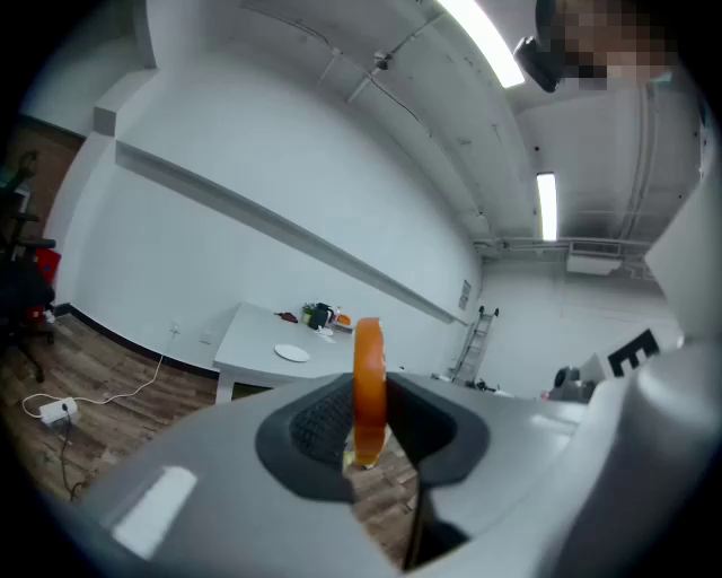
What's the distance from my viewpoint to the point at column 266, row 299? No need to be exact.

It's roughly 127 centimetres from the lens.

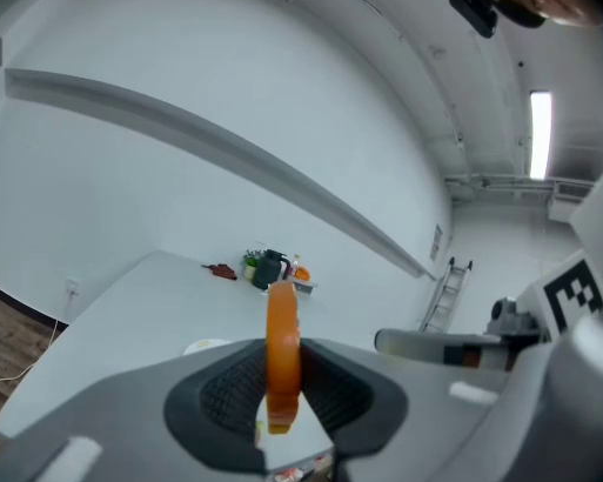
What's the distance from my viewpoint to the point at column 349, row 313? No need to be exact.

It's roughly 167 centimetres from the lens.

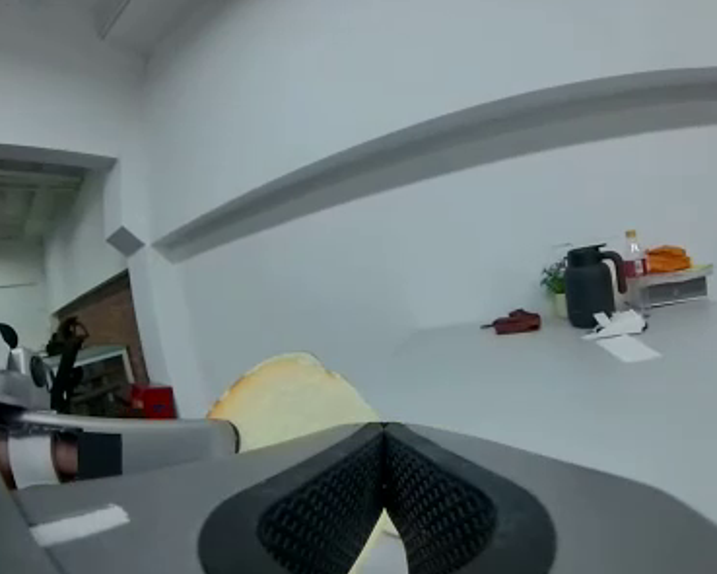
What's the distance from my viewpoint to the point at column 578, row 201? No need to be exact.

It's roughly 78 centimetres from the lens.

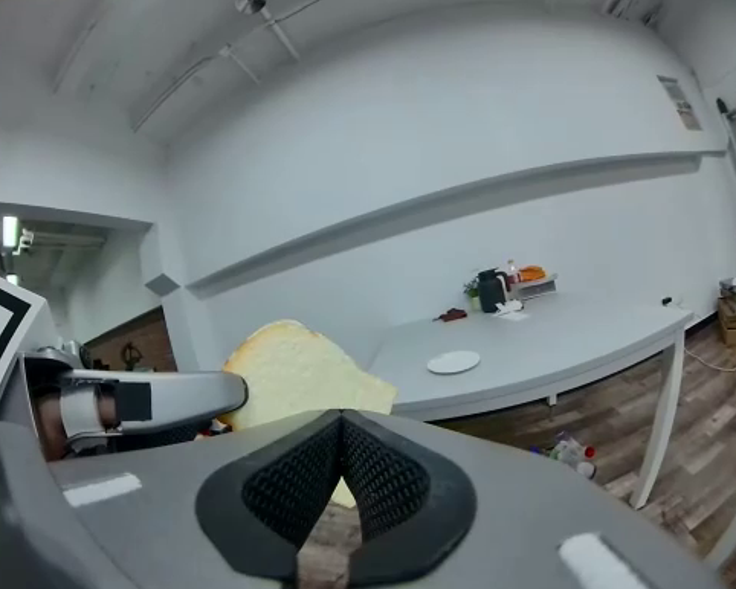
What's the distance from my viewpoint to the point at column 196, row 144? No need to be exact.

It's roughly 155 centimetres from the lens.

